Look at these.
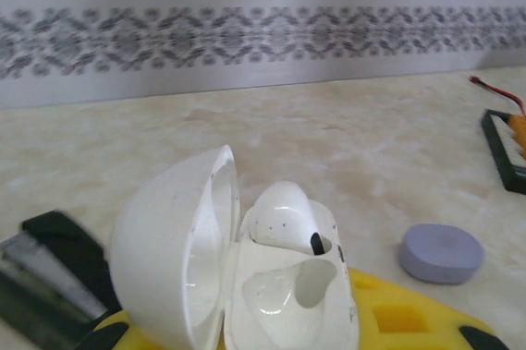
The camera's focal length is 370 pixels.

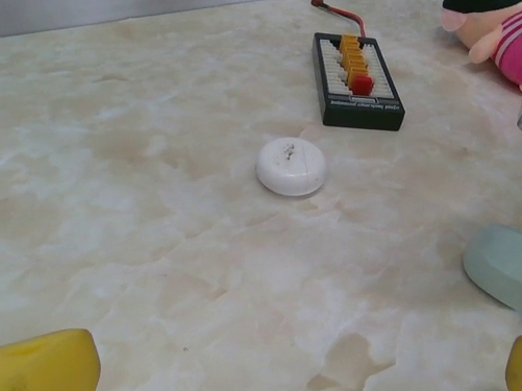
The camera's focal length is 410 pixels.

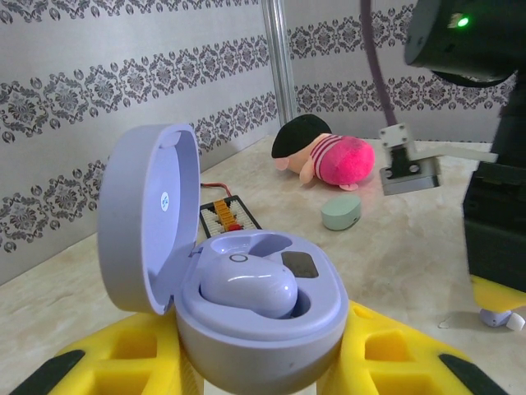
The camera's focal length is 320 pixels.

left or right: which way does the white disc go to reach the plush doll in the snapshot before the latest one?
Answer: right
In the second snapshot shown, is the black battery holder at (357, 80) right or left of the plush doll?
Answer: left
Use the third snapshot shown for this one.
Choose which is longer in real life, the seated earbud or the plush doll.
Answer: plush doll
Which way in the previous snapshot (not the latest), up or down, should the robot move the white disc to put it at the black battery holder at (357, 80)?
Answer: up
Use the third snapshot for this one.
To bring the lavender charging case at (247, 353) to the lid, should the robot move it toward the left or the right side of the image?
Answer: left
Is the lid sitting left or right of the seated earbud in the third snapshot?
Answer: left
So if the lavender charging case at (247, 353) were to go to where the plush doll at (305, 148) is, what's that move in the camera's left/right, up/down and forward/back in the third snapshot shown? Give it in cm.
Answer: right 8.1, up 11.2 and forward 46.6
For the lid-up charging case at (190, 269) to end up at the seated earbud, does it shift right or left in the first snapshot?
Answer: right
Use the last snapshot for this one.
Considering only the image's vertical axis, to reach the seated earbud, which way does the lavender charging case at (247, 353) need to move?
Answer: up
